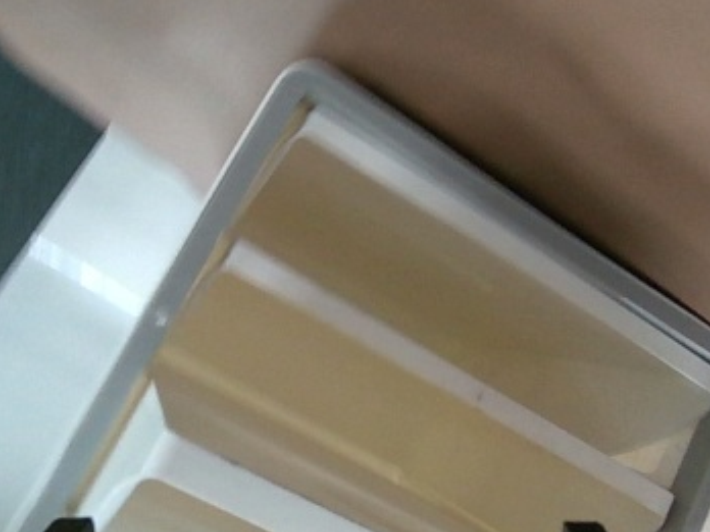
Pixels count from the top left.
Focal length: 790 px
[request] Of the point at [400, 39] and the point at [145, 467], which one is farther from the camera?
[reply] point at [400, 39]
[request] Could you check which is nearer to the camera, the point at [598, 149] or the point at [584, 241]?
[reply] point at [598, 149]
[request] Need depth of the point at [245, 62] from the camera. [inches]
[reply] 15.9
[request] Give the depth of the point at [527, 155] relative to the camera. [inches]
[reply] 12.8
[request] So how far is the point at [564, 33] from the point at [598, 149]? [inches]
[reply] 2.6
